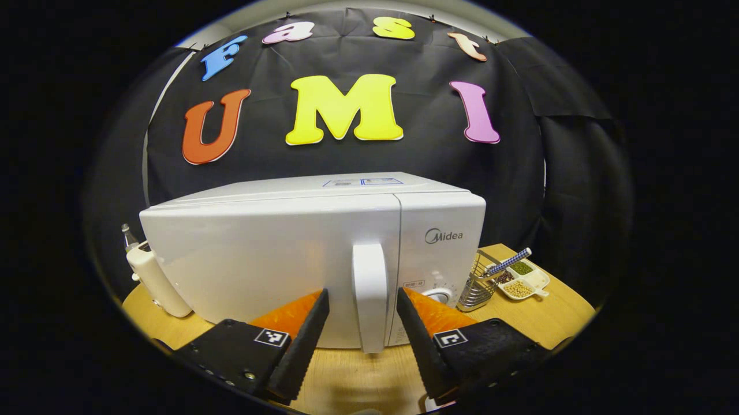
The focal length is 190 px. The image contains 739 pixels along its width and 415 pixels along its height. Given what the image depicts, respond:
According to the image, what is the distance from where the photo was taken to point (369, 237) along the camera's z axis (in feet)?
0.40

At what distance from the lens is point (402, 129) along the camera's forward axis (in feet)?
1.64

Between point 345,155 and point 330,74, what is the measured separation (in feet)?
1.12

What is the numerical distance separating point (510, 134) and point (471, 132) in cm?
22.6

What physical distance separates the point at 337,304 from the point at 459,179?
1.819 ft

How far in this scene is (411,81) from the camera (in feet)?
1.52

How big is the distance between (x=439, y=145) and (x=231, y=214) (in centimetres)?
56.8

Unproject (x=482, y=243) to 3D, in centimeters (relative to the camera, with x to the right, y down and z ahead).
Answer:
(43.6, 14.2, 59.5)

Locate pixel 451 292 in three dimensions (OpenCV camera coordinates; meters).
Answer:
(0.081, 0.090, 0.149)

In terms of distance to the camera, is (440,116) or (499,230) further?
(499,230)

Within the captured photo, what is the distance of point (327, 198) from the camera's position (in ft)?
0.41

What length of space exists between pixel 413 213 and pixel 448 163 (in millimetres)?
493

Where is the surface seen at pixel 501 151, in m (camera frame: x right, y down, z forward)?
(0.501, -0.253, 0.524)

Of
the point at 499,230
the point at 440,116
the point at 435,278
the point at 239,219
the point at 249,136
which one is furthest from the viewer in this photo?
the point at 499,230

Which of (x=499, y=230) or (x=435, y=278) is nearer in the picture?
(x=435, y=278)

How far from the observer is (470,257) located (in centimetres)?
13.8

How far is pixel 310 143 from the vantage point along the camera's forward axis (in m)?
0.48

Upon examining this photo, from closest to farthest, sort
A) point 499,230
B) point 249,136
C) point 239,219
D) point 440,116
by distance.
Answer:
point 239,219
point 249,136
point 440,116
point 499,230

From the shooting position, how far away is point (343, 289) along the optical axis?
135 millimetres

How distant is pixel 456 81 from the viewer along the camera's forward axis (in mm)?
459

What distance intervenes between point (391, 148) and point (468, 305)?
0.48 m

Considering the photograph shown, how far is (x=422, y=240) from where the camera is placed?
127 millimetres

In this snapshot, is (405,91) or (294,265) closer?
(294,265)
